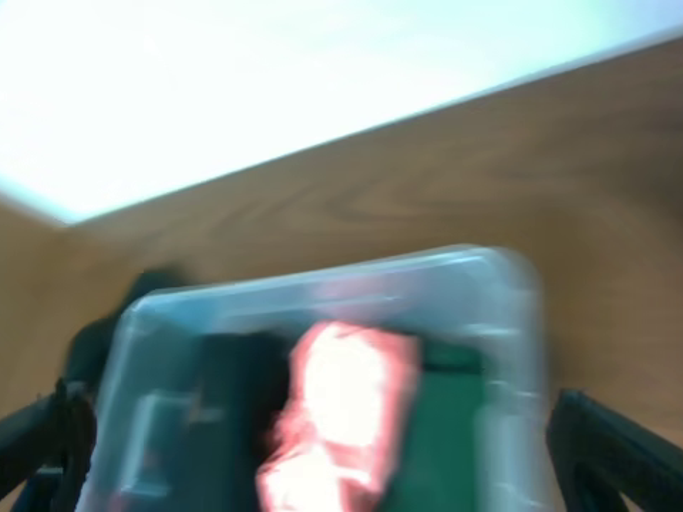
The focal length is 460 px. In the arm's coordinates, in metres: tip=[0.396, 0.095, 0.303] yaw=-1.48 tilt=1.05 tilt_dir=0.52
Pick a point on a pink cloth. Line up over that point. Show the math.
Pink cloth: at (330, 467)
Spot straight below the gripper: (585, 476)
Error right in the image ≈ -0.159 m
Error up in the image ≈ 0.006 m
Image right, in the arm's axes = (cos(yaw), sin(yaw)) = (cos(-1.48), sin(-1.48)) = (0.091, -0.996)
Image up, in the arm's axes = (-sin(yaw), cos(yaw)) = (0.996, 0.091)
Move = error right * image right + error up * image up = -0.159 * (0.091, -0.996) + 0.006 * (0.996, 0.091) = (-0.008, 0.159) m
Target = tip + move = (0.396, 0.095) + (-0.008, 0.159) = (0.388, 0.254) m
Distance to move = sqrt((-0.008)^2 + 0.159^2) = 0.159 m
Lined up already (within 0.02 m)? 0.159 >= 0.02, so no
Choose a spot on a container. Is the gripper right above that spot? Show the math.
Container: at (450, 292)
Spot straight below the gripper: (585, 476)
Error right in the image ≈ -0.043 m
Error up in the image ≈ 0.113 m
Image right, in the arm's axes = (cos(yaw), sin(yaw)) = (cos(-1.48), sin(-1.48)) = (0.091, -0.996)
Image up, in the arm's axes = (-sin(yaw), cos(yaw)) = (0.996, 0.091)
Move = error right * image right + error up * image up = -0.043 * (0.091, -0.996) + 0.113 * (0.996, 0.091) = (0.109, 0.053) m
Target = tip + move = (0.396, 0.095) + (0.109, 0.053) = (0.505, 0.148) m
Distance to move = sqrt(0.109^2 + 0.053^2) = 0.121 m
Lined up (within 0.02 m)? 0.121 >= 0.02, so no
